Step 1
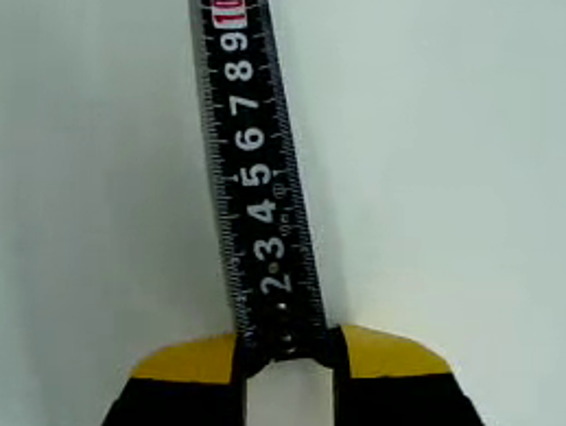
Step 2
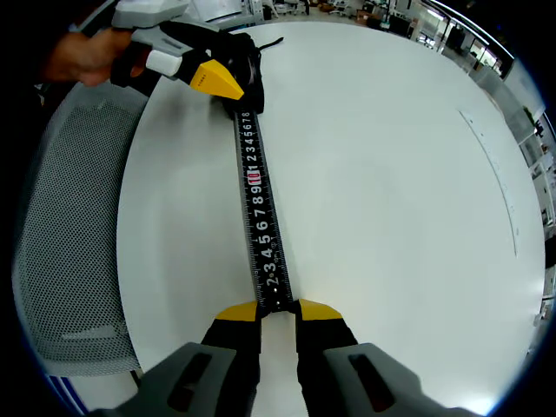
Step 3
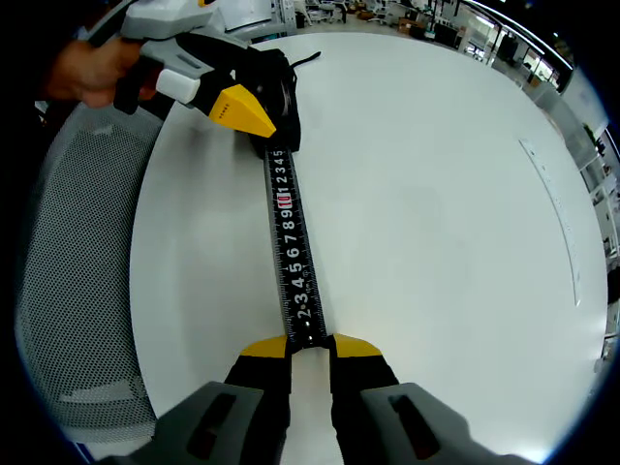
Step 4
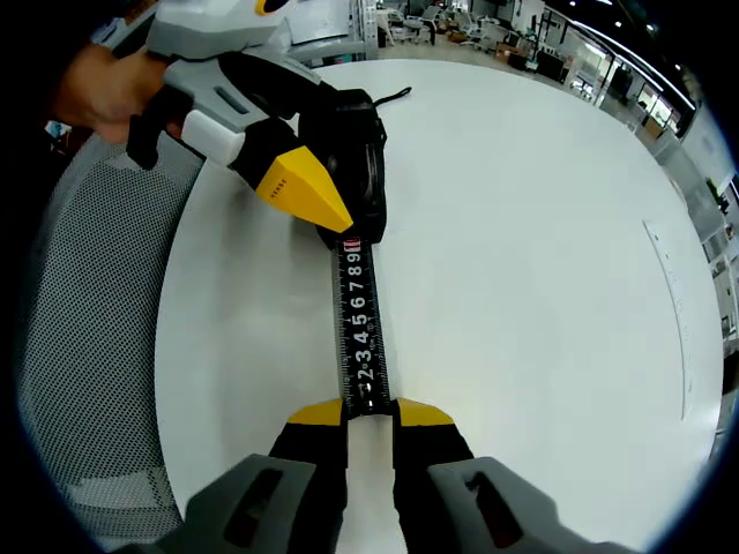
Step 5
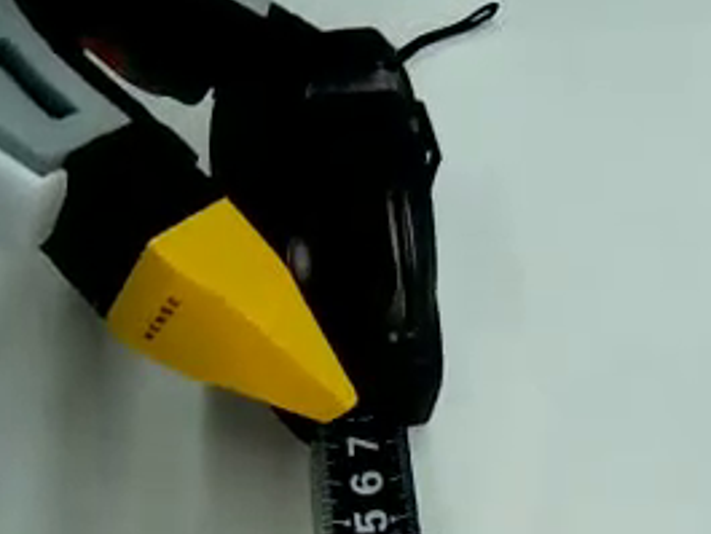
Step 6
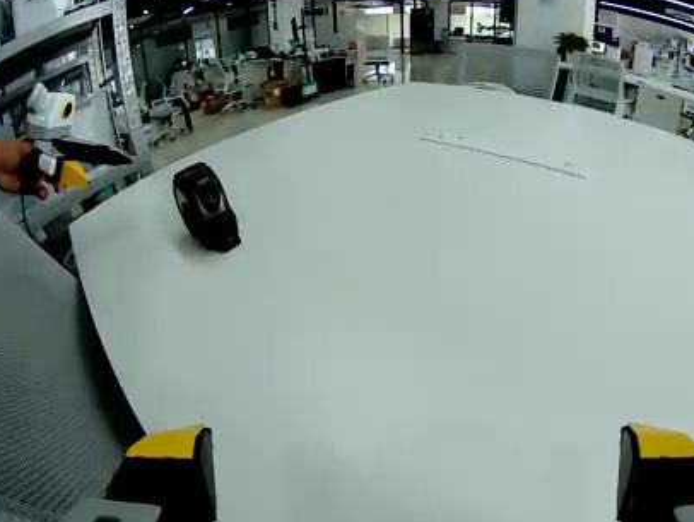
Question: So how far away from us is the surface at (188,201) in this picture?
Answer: 0.377 m

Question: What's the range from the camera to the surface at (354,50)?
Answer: 5.050 m

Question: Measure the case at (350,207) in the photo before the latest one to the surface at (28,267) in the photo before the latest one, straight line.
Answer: 0.182 m

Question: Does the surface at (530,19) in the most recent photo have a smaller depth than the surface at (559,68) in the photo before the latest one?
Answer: no

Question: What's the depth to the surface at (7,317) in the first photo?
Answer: 0.148 m

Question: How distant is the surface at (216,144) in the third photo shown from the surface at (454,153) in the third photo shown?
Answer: 0.260 m

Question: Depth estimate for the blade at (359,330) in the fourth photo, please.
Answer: 0.128 m

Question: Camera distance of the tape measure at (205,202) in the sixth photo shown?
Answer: 0.369 m

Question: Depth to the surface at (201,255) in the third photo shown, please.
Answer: 0.150 m

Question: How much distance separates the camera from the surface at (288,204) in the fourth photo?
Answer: 0.109 m

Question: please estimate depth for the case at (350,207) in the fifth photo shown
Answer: 0.111 m

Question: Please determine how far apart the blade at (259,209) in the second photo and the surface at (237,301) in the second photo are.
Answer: 0.073 m

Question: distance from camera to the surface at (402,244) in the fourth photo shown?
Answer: 0.163 m

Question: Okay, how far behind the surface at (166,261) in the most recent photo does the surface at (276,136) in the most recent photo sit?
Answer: 0.356 m

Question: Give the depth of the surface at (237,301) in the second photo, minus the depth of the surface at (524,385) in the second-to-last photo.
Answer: -0.023 m

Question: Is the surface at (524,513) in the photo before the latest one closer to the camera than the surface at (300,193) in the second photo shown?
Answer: yes

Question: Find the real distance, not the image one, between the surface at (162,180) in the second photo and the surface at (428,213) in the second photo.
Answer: 0.275 m

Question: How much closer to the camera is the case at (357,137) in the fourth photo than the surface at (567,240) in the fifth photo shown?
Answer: 0.080 m

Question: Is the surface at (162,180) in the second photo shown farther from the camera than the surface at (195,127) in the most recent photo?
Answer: no

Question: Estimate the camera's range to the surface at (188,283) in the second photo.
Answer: 0.135 m

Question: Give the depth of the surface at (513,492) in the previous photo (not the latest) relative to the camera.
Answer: 0.133 m

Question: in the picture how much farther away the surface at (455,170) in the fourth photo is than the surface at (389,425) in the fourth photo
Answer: 0.069 m

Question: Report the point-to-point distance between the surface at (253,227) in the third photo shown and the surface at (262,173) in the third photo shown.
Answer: 0.050 m

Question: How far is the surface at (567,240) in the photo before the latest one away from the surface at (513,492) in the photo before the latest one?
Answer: 0.092 m

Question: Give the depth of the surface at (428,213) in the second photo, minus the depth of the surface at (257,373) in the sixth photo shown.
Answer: -0.114 m

